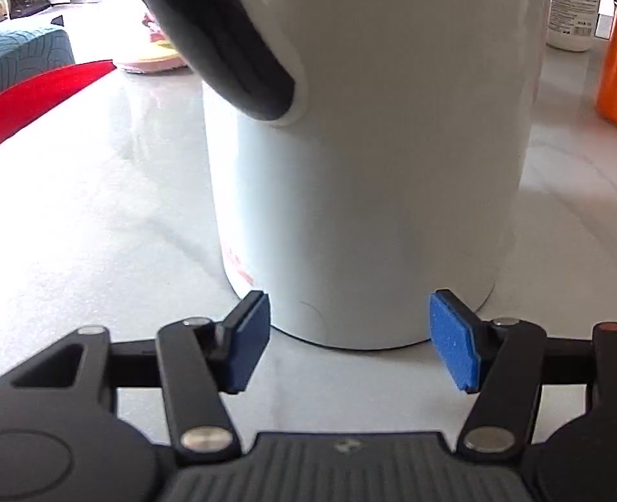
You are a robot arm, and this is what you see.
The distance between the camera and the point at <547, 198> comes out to 27.6 cm.
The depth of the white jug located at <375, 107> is 12.6 cm.
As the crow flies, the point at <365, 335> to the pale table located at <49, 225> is 22.1 cm.
